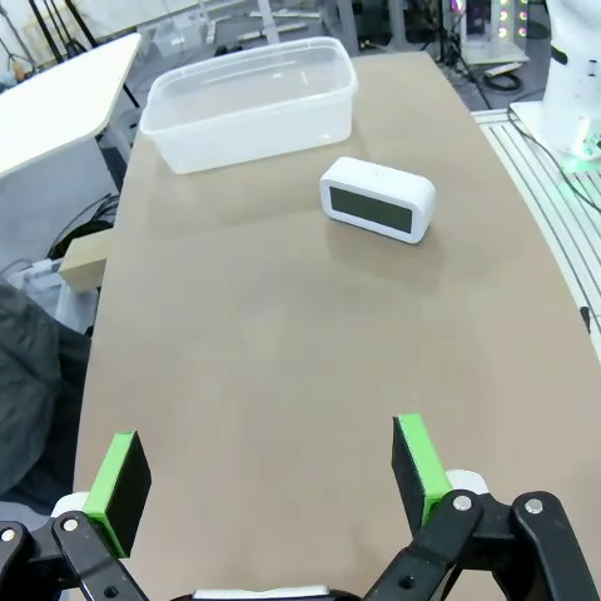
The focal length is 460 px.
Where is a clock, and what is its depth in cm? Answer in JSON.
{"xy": [387, 200], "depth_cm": 50.3}
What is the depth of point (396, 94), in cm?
71.6
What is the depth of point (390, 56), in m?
0.799
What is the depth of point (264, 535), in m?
0.396
